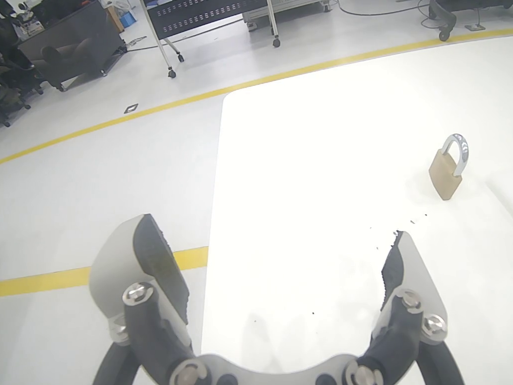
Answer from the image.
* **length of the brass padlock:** 6cm.
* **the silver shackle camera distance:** 22cm.
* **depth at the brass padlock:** 24cm.
